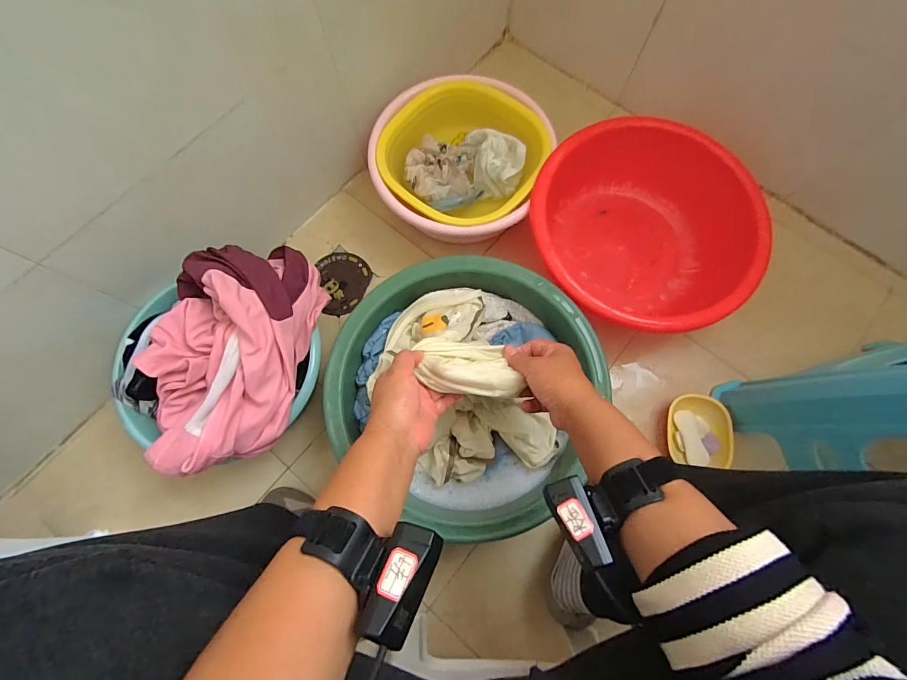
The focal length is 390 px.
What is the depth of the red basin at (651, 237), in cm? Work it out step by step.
Edge pixels: (529, 221), (771, 221)
Physical size ≈ 41.6 cm
Size in the image = 771 − 529 = 242 px
Depth = focal length × physical size ÷ size in the image = 390 × 41.6 ÷ 242 = 67.0 cm
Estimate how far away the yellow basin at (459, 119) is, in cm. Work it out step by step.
Edge pixels: (376, 148), (554, 148)
Physical size ≈ 30.2 cm
Size in the image = 554 − 376 = 178 px
Depth = focal length × physical size ÷ size in the image = 390 × 30.2 ÷ 178 = 66.2 cm
